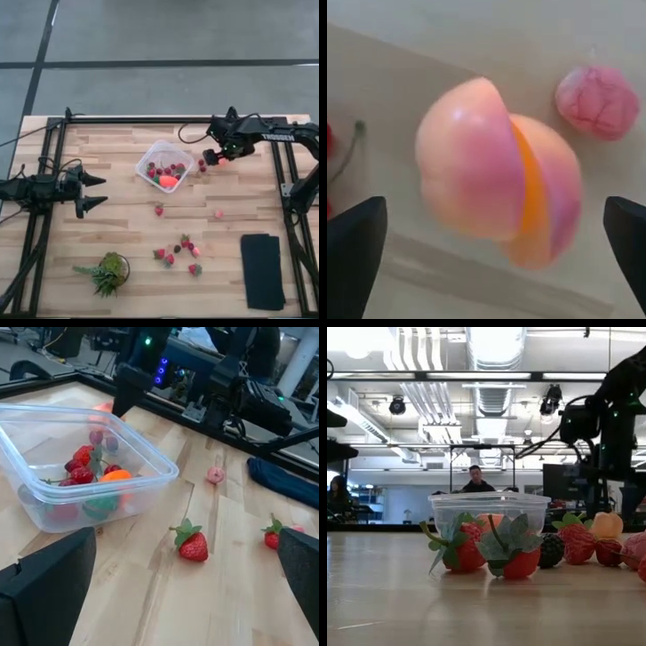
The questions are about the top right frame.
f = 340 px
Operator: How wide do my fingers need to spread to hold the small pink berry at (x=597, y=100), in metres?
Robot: Around 0.029 m
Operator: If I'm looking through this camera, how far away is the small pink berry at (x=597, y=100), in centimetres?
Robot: Around 11.1 cm
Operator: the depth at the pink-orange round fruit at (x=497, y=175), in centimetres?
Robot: Around 10.2 cm
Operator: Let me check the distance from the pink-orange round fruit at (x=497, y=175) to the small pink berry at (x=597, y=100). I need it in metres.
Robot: Around 0.043 m
